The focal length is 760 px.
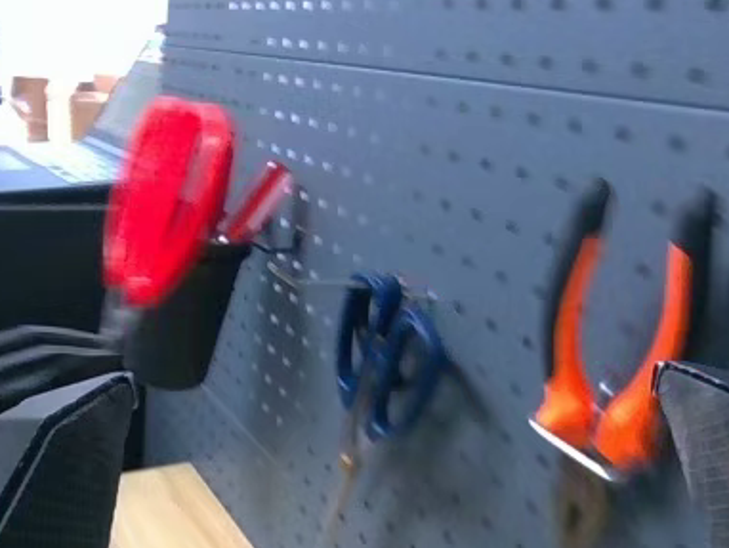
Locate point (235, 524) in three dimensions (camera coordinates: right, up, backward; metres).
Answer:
(-0.110, -0.213, -0.620)

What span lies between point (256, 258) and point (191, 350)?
0.301 feet

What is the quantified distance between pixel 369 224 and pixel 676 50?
19.8 cm

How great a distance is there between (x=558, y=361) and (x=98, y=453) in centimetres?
20.7

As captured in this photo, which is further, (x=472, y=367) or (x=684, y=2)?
(x=472, y=367)

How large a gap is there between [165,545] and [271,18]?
40.9 centimetres

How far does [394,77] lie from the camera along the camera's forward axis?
406 mm

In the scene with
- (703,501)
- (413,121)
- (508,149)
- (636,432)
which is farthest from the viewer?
(413,121)

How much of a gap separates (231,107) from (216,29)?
7.0cm

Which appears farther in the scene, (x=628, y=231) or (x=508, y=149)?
(x=508, y=149)

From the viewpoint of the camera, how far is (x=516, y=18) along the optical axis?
13.09 inches

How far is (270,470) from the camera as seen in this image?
559 mm

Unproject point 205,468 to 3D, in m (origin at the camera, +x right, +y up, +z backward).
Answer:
(-0.148, -0.180, -0.675)

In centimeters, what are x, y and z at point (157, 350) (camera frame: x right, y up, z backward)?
(-13.8, -5.1, -49.2)

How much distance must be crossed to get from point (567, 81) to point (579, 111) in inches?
0.57

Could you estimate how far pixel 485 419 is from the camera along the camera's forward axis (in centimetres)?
35.4

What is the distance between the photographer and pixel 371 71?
42.5 centimetres

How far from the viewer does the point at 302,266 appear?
49.7 centimetres

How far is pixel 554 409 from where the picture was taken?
0.27 metres

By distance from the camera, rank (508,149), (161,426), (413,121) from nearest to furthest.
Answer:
(508,149) → (413,121) → (161,426)

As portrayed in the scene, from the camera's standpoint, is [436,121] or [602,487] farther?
[436,121]

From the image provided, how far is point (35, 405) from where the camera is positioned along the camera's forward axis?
8.5cm

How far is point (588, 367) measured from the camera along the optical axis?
0.993ft
